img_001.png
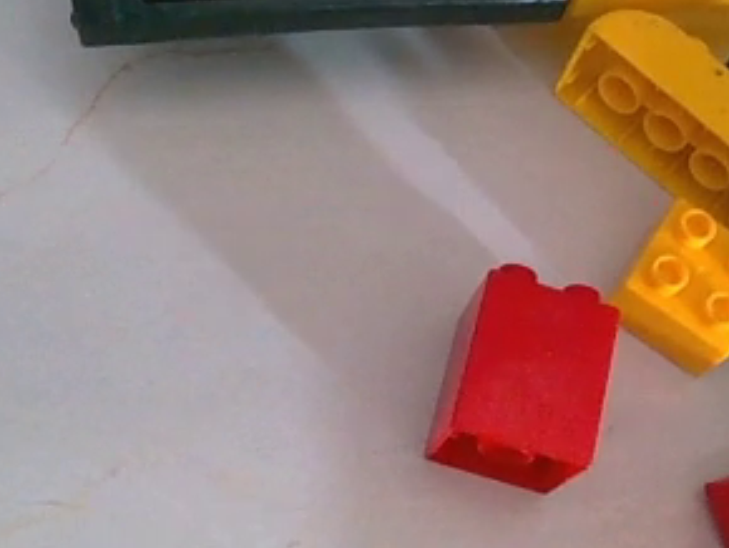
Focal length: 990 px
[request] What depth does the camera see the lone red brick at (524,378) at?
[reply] 21.1 centimeters
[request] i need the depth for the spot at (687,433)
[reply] 24.4 centimeters
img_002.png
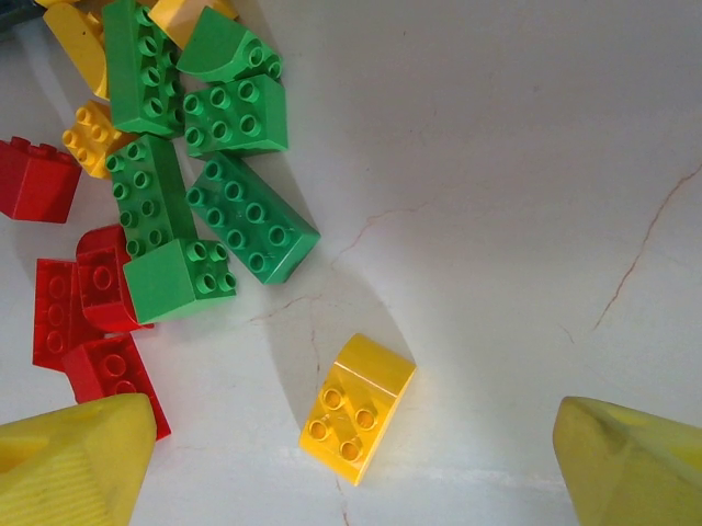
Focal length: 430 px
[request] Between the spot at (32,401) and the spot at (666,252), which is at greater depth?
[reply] The spot at (32,401)
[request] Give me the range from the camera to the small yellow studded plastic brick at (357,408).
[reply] 18.2 centimeters
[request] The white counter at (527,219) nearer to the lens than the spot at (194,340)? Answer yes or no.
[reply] Yes
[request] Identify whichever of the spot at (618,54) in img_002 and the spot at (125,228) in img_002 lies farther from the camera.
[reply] The spot at (125,228) in img_002
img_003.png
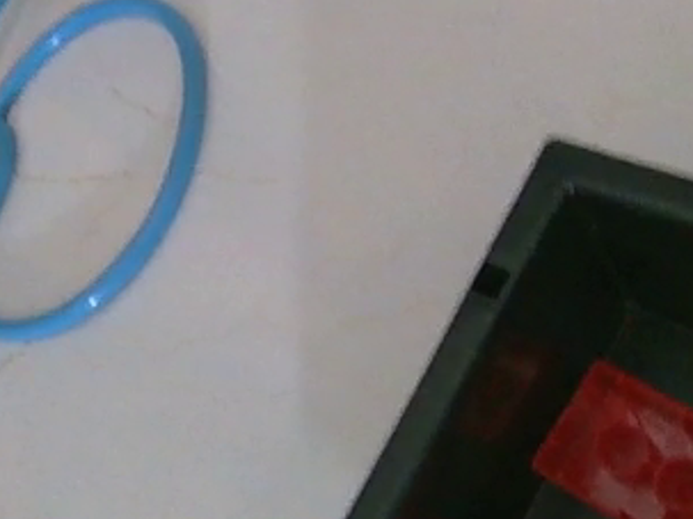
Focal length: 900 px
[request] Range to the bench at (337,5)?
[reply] 34.5 centimeters
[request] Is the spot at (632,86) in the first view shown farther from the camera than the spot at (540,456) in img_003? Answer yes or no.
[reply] Yes
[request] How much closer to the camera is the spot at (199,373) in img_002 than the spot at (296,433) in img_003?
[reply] 5.1 centimeters
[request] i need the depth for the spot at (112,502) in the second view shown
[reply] 8.0 centimeters
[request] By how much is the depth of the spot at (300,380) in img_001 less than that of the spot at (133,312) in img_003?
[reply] 9.8 centimeters
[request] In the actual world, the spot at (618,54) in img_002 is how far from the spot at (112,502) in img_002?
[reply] 21.2 centimeters
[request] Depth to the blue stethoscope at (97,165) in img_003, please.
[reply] 37.1 centimeters
